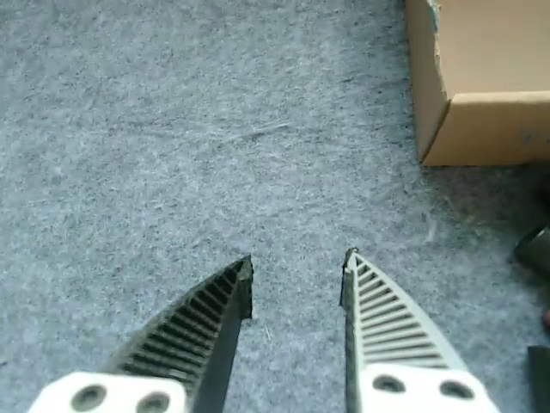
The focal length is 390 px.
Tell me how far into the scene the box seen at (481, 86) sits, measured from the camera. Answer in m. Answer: 0.191 m from the camera.
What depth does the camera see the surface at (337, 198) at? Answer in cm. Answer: Somewhere near 18.7 cm.
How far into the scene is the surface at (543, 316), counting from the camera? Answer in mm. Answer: Around 154 mm.
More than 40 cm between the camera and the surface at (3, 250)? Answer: nope
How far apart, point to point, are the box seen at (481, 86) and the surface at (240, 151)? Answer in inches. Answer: roughly 4.9 in
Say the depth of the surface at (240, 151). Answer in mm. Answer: About 205 mm from the camera.
